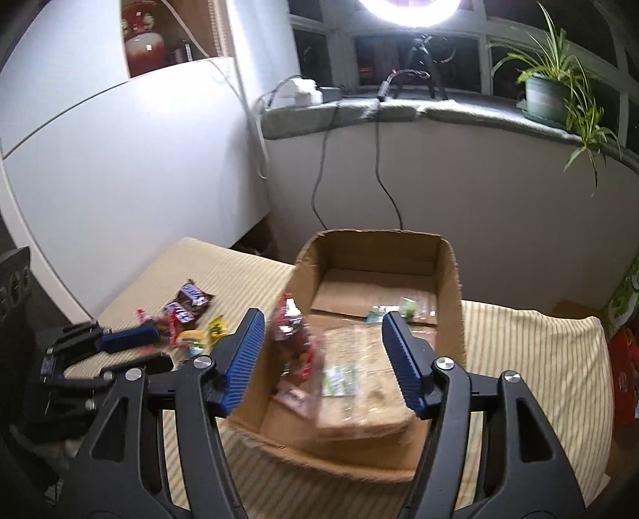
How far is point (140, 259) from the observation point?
1.434 feet

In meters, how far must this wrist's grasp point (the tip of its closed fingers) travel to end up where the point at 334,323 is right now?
0.154

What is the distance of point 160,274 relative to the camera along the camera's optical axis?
0.410 metres

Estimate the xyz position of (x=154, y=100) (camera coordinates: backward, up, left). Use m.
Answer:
(-0.362, 0.327, 0.359)

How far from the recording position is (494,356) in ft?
0.658

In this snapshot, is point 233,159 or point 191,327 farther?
point 233,159

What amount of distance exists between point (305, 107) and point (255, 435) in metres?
0.621

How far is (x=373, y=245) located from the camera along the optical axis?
1.024 feet

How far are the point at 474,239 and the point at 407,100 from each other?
357 mm

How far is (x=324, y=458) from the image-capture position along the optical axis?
16.0 cm

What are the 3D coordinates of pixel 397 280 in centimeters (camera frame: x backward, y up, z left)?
(-31.0, -3.6, -9.9)

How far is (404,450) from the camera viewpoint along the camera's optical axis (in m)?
0.151

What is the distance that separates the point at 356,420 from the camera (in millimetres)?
156

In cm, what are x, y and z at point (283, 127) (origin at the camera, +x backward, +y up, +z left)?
(-57.5, 32.3, 9.8)

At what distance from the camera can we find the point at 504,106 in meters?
0.588

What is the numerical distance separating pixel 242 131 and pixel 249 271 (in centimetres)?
45.2

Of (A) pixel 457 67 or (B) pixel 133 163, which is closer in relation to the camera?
(B) pixel 133 163

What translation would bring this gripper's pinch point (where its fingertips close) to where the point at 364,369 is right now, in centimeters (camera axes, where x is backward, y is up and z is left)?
(-5.7, -6.1, -3.5)

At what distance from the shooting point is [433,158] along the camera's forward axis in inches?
17.75

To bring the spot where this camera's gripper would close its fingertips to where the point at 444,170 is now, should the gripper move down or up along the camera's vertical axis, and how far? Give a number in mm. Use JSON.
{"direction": "up", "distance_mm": 210}

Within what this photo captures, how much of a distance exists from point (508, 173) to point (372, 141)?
307mm

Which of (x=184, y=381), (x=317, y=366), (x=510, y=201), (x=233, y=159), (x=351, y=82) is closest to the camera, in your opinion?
(x=184, y=381)

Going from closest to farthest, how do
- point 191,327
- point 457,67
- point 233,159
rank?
point 191,327
point 233,159
point 457,67

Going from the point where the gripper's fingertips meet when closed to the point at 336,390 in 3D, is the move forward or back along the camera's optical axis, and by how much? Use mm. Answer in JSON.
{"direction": "forward", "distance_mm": 51}

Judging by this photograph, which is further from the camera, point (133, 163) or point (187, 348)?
point (133, 163)

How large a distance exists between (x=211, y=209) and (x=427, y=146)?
0.539m

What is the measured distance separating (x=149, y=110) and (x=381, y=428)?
63.5 centimetres
